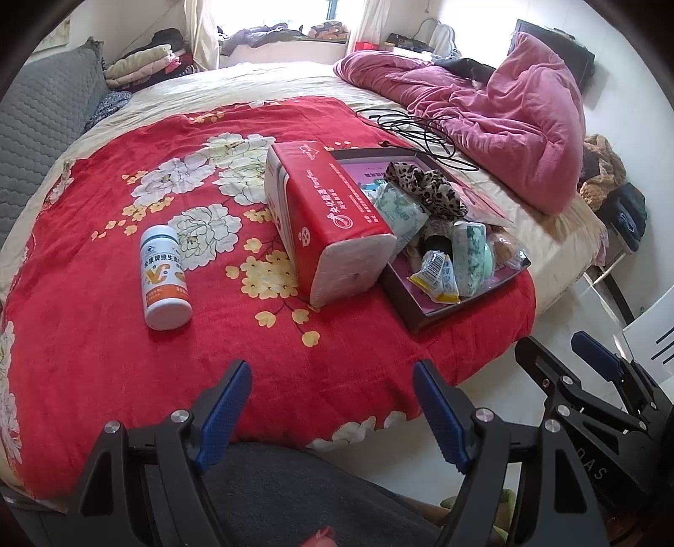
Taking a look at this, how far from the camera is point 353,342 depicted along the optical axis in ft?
0.757

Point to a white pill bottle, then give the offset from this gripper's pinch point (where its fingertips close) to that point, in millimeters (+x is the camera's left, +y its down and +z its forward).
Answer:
[162, 278], offset (158, -49, 71)

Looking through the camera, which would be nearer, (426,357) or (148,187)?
(426,357)

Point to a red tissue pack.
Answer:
(333, 219)

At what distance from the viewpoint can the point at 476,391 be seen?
72.4cm

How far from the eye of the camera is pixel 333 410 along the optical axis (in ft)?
0.683

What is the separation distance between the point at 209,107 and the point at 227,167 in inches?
18.09

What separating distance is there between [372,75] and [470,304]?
1017mm

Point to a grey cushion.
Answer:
[38,126]

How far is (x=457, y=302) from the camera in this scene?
23.5cm

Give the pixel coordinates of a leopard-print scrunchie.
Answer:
(426,192)

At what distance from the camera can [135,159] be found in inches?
14.99

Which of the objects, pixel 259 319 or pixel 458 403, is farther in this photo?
pixel 259 319

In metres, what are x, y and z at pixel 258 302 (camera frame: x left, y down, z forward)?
(0.073, 0.008, 0.244)

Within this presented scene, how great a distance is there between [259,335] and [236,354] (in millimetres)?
27

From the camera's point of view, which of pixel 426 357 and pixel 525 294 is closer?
pixel 426 357

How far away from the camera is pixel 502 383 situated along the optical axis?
0.744 metres

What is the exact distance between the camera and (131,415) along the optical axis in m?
0.163

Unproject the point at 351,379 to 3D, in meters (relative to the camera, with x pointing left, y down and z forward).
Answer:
(-0.015, 0.074, 0.216)

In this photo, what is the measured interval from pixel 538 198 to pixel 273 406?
0.652 m

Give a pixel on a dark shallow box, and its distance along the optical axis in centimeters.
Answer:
(424, 321), 23.3 centimeters

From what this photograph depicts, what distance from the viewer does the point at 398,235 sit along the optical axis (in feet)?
0.838
